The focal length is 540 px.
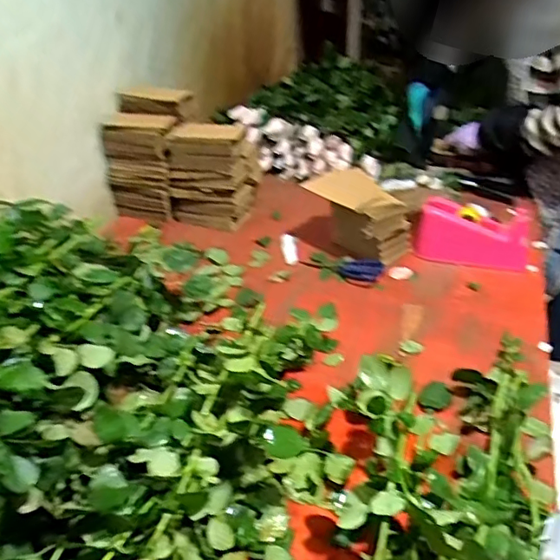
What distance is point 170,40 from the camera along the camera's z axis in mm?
1379

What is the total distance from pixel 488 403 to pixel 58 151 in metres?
0.96

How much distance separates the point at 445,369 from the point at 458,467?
18.5 cm

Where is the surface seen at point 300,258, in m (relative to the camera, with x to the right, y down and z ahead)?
(0.041, -0.043, 1.090)

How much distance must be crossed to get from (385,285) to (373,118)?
722 millimetres

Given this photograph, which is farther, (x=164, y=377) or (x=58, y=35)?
(x=58, y=35)

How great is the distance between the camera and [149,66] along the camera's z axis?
4.474 ft

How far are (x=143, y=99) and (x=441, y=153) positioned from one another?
0.77 metres

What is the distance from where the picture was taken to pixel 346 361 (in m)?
0.84

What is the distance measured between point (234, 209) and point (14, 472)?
2.598ft

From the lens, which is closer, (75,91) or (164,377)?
(164,377)

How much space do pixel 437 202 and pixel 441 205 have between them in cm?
1.4

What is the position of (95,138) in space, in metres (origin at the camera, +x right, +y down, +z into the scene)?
(-0.404, -0.311, 1.181)

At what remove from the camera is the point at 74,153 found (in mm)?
1156

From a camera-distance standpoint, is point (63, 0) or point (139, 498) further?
point (63, 0)

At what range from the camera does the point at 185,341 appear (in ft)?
2.55

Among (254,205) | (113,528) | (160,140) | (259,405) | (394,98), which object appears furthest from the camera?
(394,98)

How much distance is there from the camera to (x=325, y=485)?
64.1cm

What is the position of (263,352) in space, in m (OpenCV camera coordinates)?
(-0.025, 0.107, 0.799)

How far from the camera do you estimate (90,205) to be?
1.22m

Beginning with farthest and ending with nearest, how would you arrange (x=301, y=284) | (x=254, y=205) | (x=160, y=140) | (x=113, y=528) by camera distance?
1. (x=254, y=205)
2. (x=160, y=140)
3. (x=301, y=284)
4. (x=113, y=528)

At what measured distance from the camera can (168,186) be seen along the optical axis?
3.913ft

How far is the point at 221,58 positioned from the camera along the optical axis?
5.312 ft
